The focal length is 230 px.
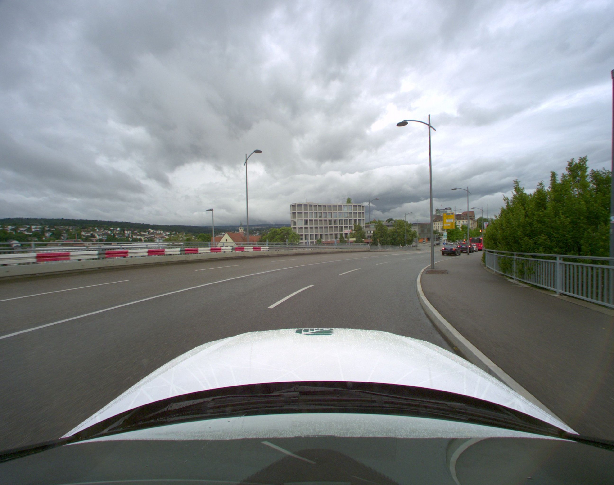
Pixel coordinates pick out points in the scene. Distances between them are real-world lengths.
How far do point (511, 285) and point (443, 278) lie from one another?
7.32ft

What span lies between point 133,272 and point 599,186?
1704 cm

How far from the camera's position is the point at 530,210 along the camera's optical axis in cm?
732

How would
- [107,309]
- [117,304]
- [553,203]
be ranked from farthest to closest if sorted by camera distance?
[553,203] → [117,304] → [107,309]

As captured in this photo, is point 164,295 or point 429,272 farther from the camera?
point 429,272

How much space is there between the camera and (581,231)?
6.25 meters

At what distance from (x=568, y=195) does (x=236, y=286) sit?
11.1 metres

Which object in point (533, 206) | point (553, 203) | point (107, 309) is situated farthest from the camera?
point (533, 206)

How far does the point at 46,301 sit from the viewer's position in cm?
555

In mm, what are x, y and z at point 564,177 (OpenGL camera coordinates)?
(7759, 1924, -7040)

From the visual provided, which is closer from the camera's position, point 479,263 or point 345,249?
point 479,263

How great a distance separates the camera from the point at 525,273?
710cm

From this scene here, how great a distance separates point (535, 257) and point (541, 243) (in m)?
0.41

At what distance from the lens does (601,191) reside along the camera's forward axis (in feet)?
21.4

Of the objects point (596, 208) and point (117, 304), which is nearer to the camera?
point (117, 304)

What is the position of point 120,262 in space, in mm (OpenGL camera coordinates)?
(-9133, -1018, -11025)

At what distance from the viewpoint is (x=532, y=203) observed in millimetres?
7283

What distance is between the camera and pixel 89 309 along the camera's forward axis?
16.2 feet

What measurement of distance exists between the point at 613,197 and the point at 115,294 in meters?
13.5

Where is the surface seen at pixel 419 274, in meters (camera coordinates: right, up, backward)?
(4.91, -1.50, -10.48)

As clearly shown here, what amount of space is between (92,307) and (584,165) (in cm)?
1422

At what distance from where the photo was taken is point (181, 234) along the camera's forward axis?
67691mm

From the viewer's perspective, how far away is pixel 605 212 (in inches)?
242
